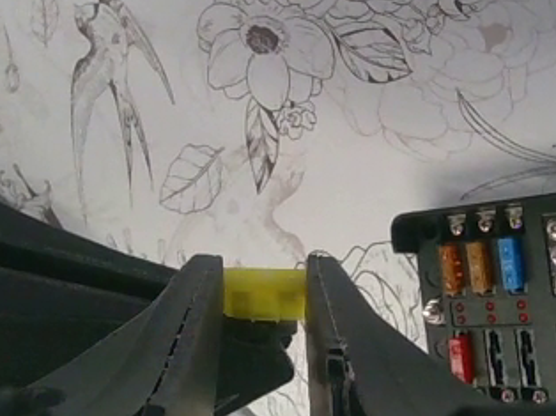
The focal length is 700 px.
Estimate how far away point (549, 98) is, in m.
0.283
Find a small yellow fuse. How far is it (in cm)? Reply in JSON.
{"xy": [262, 287], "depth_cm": 14.9}
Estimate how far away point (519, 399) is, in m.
0.266
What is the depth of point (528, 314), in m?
0.261
